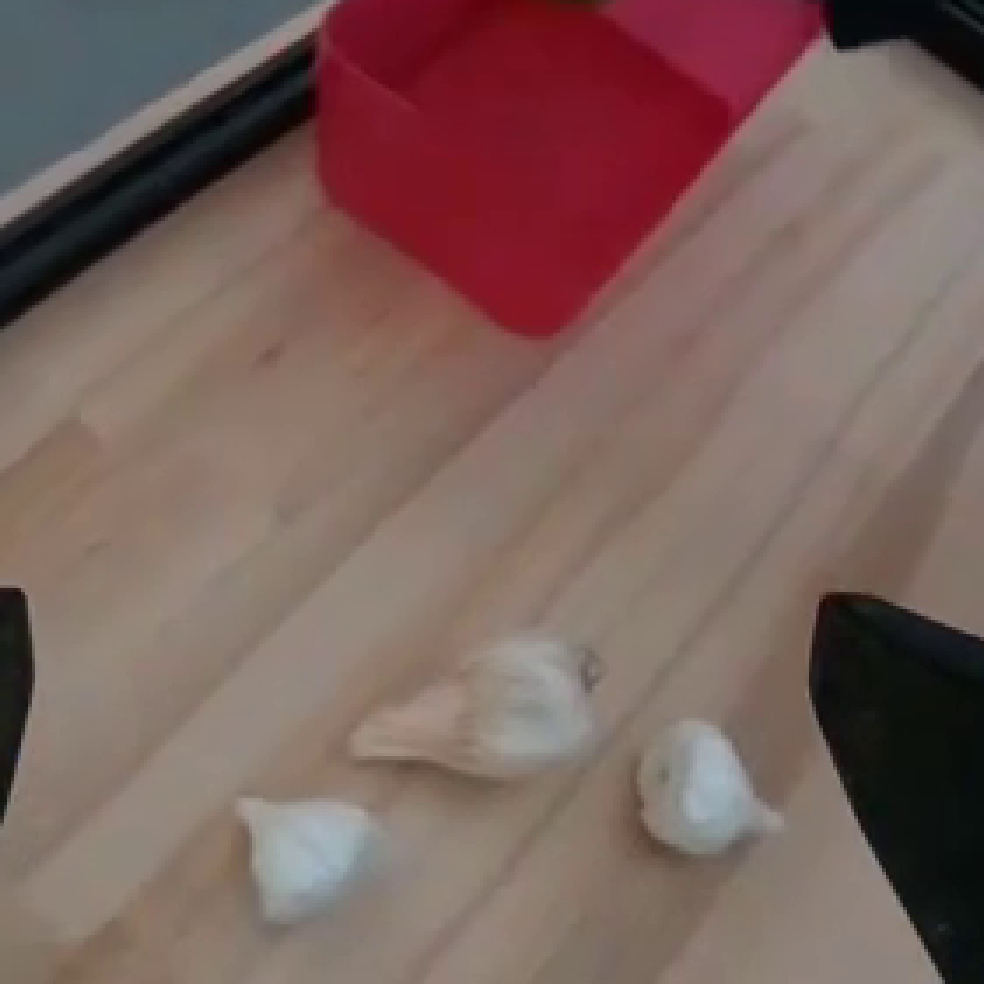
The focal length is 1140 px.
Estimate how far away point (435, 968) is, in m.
0.299
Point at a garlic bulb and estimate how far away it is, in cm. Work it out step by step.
Location: (495, 723)
Edge pixels: (361, 759), (596, 681)
Size in the image = √((596 − 361)² + (759 − 681)²) = 248 px
Actual size ≈ 6.9 cm
Depth = focal length × actual size / size in the image = 1140 × 6.9 / 248 = 31.7 cm
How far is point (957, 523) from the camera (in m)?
0.397
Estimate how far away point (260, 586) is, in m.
0.339
